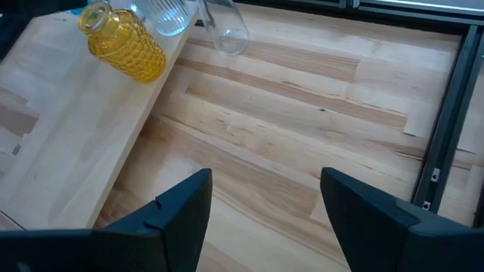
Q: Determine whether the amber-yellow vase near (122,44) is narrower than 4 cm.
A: No.
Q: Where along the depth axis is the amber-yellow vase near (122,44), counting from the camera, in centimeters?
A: 28.8 cm.
